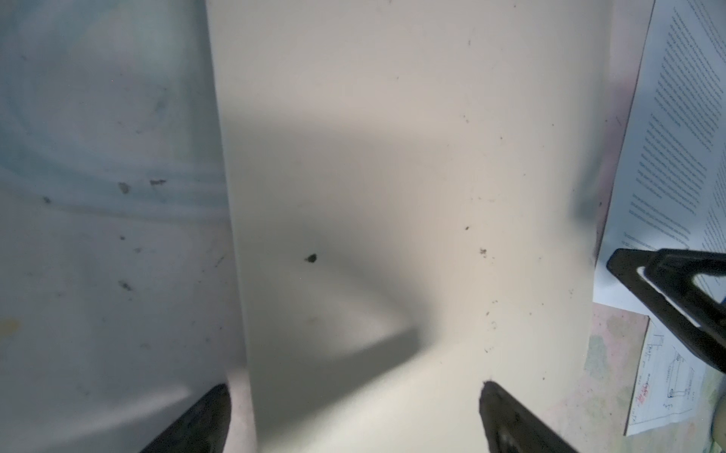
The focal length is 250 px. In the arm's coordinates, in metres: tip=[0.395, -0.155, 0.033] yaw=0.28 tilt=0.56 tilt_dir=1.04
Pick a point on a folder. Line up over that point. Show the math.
Folder: pixel (392, 157)
Going straight down, the gripper lands at: (337, 371)
Offset right in the picture ≈ 0.023 m
Offset up in the picture ≈ 0.084 m
Picture right, in the arm's axes = (cos(yaw), sin(yaw)) = (cos(0.28), sin(0.28)) = (0.961, 0.276)
Picture up, in the arm's axes = (-sin(yaw), cos(yaw)) = (-0.276, 0.961)
Move = offset right × picture right + offset up × picture up = 0.023 × (0.961, 0.276) + 0.084 × (-0.276, 0.961) = (-0.001, 0.087) m
Goal = tip + move = (0.395, -0.155) + (-0.001, 0.087) = (0.394, -0.068) m
Distance to move = √((-0.001)² + 0.087²) = 0.087 m
Lined up to begin with (within 0.02 m)? 0.087 ≥ 0.02, so no
